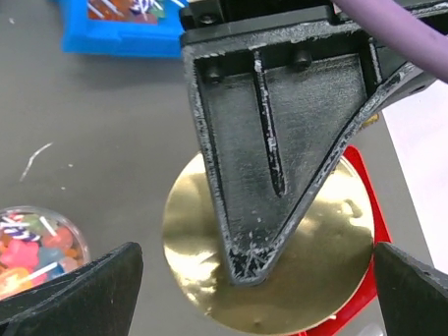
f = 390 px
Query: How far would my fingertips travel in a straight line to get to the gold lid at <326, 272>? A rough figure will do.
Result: It measures 0.03 meters.
